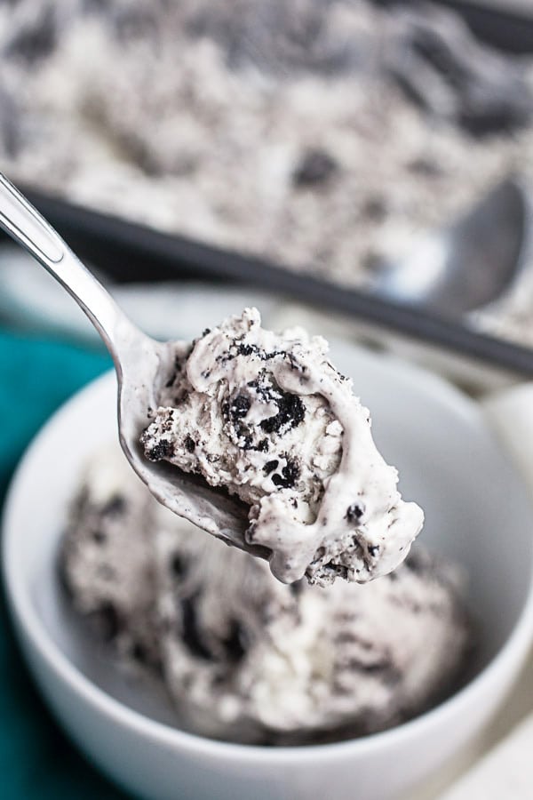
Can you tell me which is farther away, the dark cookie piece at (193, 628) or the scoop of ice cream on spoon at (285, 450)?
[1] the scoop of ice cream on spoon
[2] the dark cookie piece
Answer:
[2]
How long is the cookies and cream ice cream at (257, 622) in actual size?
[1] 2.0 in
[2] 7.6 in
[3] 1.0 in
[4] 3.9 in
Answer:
[4]
